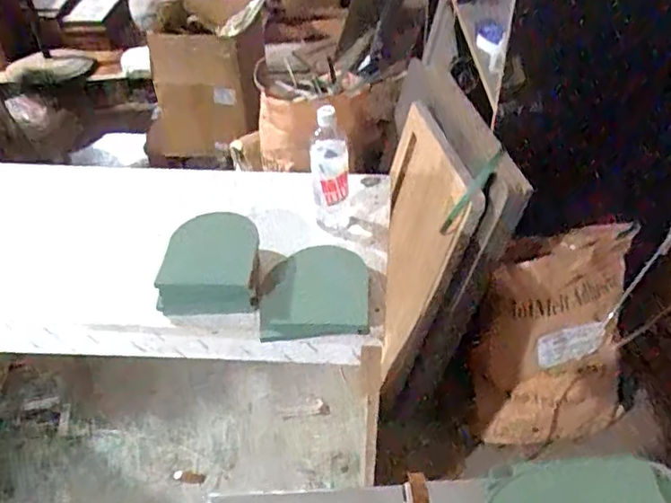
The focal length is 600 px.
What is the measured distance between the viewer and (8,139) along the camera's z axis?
2.45m

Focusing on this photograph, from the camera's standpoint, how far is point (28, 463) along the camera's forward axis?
145.6 cm

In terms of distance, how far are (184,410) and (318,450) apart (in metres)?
0.40

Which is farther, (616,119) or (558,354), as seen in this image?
(558,354)

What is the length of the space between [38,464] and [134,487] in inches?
9.40

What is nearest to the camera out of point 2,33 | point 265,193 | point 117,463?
point 265,193

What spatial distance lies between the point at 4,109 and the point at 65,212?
1.52 metres

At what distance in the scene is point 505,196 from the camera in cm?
118.5

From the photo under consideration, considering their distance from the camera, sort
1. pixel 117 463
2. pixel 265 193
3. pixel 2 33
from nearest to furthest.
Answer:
pixel 265 193
pixel 117 463
pixel 2 33

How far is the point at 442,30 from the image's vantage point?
185.2 cm

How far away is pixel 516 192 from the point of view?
1.18 m

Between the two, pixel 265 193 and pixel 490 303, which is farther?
pixel 490 303

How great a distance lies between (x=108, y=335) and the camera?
1.27 meters

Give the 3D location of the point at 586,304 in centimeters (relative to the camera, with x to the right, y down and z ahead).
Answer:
(58.7, 12.3, 140.2)

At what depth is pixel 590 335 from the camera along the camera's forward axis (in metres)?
1.42

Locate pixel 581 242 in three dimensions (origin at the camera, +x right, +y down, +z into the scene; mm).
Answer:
(570, -22, 1386)

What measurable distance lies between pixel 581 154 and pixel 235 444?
3.900 ft

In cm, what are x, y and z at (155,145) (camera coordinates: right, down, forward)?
(-82.9, -49.0, 276.3)

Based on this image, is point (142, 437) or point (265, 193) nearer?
point (265, 193)

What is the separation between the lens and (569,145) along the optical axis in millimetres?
1327

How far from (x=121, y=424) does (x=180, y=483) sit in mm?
258

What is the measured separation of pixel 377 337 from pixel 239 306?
0.22 meters

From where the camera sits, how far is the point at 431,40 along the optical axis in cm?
187.4
